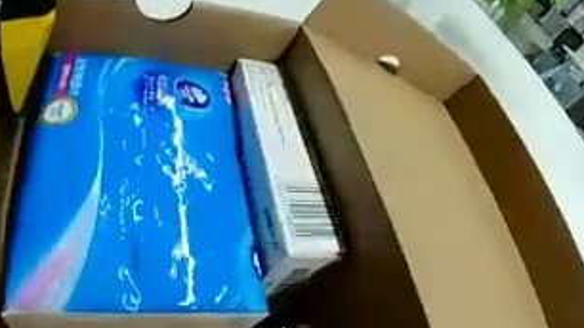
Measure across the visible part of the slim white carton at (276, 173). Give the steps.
True span ≈ 3.3 cm
Edges: (246, 179), (317, 166)
Apparent span = √((317 − 246)² + (179 − 166)²) = 72 px
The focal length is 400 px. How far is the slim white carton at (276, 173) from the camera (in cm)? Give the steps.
Distance from the camera = focal length × true span / apparent span = 400 × 3.3 / 72 = 18.3 cm
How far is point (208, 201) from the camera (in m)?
0.162
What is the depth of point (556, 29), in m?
3.824
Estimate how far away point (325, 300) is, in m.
0.177
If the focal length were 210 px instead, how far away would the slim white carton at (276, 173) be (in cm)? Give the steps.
Distance from the camera = focal length × true span / apparent span = 210 × 3.3 / 72 = 9.6 cm
